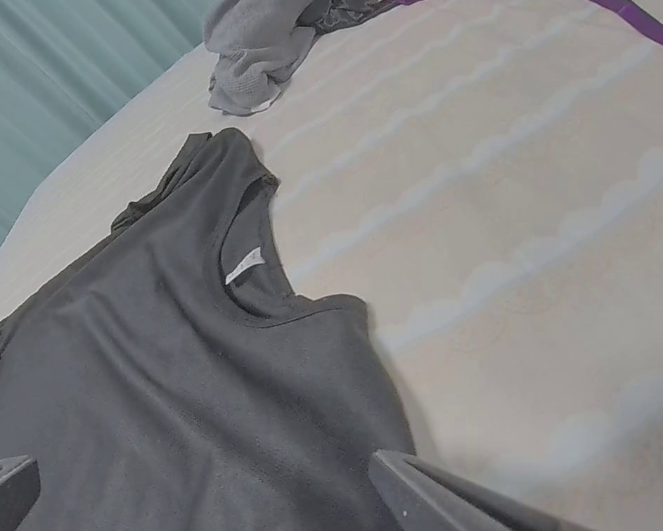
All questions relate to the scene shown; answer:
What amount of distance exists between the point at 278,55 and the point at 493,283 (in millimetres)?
396

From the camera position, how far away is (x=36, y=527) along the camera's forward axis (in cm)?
15.6

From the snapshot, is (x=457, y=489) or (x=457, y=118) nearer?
(x=457, y=489)

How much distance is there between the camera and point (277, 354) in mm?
186

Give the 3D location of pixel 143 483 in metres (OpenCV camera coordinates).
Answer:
(-0.096, 0.124, 0.164)

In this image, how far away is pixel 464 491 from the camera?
77 millimetres

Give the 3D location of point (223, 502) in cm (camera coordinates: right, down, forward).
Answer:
(-4.3, 11.1, 14.6)

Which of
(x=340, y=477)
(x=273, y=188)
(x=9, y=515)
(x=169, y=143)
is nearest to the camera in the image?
(x=9, y=515)

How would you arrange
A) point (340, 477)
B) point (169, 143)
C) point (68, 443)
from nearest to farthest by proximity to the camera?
point (340, 477)
point (68, 443)
point (169, 143)

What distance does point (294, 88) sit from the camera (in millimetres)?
408

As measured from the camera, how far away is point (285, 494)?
0.141 meters

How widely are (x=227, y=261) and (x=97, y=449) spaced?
0.162 metres

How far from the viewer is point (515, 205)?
191 mm

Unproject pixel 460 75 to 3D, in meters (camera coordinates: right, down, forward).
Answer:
(0.108, -0.144, 0.279)

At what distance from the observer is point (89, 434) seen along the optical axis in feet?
0.643

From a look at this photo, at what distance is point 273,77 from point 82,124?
154.0cm

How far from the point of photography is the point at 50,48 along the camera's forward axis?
1.132m

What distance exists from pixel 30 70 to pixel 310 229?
1795 millimetres

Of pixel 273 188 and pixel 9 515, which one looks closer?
pixel 9 515

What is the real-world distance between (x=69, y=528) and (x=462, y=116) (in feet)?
1.221

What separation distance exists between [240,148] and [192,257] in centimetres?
12.5

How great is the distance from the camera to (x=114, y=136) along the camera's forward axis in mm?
841

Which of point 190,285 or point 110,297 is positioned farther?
point 110,297
